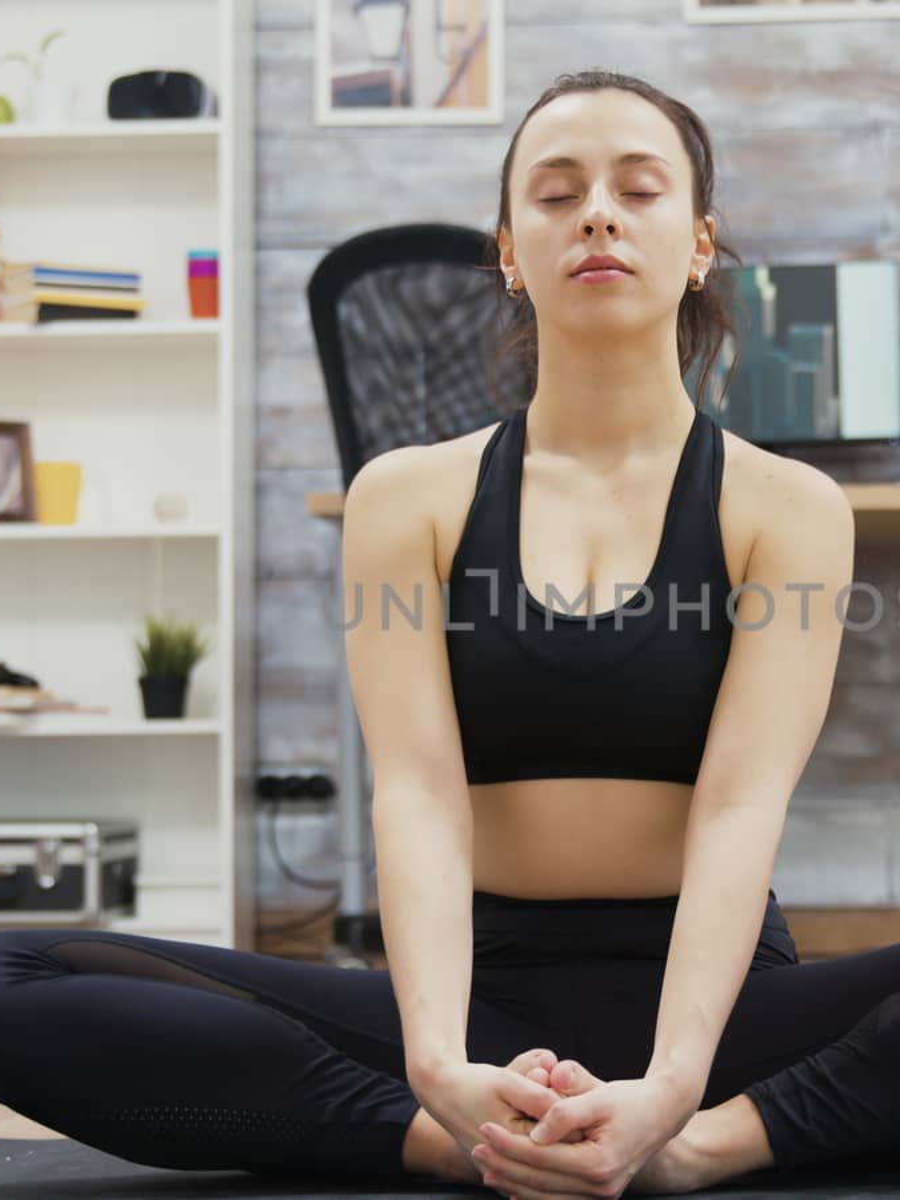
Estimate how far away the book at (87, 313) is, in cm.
405.1
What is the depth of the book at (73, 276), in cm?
404.7
